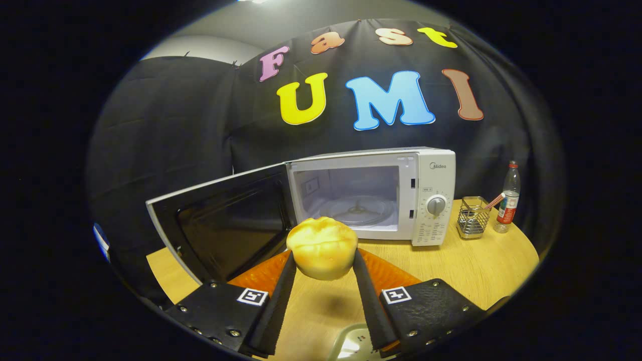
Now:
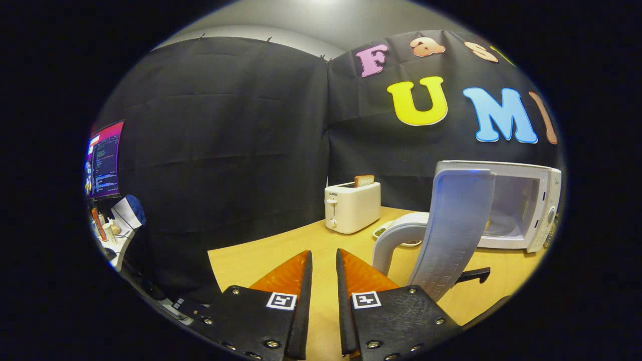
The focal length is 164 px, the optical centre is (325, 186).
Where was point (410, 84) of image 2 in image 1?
[296, 84]
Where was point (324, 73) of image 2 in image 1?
[231, 81]
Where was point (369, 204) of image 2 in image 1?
hidden
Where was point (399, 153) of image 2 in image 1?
[285, 152]
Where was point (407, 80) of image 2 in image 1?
[295, 80]
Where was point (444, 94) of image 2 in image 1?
[325, 89]
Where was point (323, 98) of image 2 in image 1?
[224, 106]
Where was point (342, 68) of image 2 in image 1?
[246, 74]
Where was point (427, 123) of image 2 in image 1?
[306, 120]
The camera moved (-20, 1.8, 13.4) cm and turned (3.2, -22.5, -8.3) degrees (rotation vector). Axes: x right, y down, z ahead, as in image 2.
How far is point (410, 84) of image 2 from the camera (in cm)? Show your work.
Same point in image 1: (296, 84)
Lens distortion: too large to triangulate
Estimated depth ≈ 57.8 cm
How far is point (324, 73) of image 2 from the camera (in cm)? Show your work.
Same point in image 1: (231, 81)
Lens distortion: too large to triangulate
Estimated depth ≈ 90.2 cm
